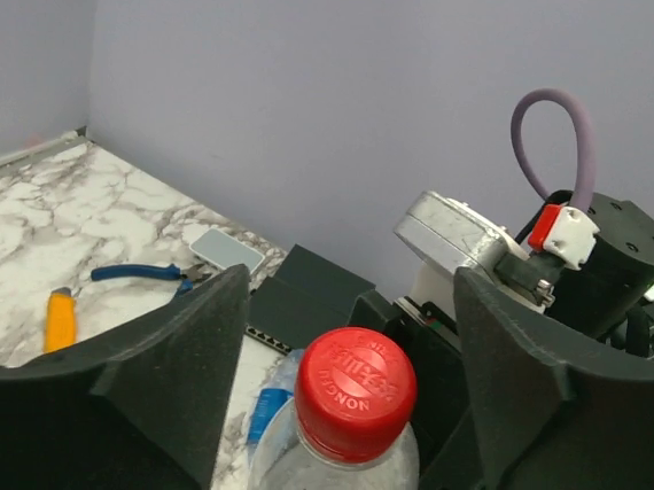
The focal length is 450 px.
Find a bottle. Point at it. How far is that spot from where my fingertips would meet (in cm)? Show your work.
Where the fingertips would meet: at (350, 277), depth ≈ 14.9 cm
Bottle: at (277, 393), depth ≈ 54.9 cm
Ahead = object depth - fingertip depth = 54.9 - 14.9 = 40.0 cm
Right of the fingertips ≈ -10.8 cm
Down from the fingertips ≈ 19.3 cm
Distance = √(ahead² + right² + down²) = √(40.0² + (-10.8)² + 19.3²) = 45.7 cm
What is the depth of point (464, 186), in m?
0.69
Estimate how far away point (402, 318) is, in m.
0.21
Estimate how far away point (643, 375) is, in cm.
6.0
